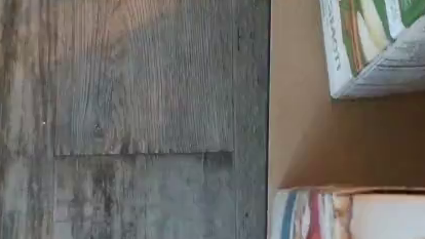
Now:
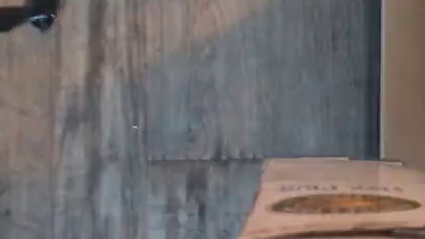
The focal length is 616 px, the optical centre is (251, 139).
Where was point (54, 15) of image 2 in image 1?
out of view
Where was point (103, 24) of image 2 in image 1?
[16, 22]
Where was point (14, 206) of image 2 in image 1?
out of view
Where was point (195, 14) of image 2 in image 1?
[106, 15]
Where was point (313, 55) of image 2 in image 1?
[219, 56]
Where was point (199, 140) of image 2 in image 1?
[107, 134]
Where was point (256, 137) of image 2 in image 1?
[163, 133]
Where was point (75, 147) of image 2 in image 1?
out of view
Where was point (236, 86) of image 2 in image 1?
[145, 84]
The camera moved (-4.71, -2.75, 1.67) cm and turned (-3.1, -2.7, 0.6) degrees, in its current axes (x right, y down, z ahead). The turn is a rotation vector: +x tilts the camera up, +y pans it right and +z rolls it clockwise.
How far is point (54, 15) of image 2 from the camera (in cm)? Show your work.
Same point in image 1: out of view, so can't triangulate
Depth ≈ 45.7 cm
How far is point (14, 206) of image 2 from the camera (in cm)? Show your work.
Same point in image 1: out of view, so can't triangulate
Depth ≈ 45.3 cm
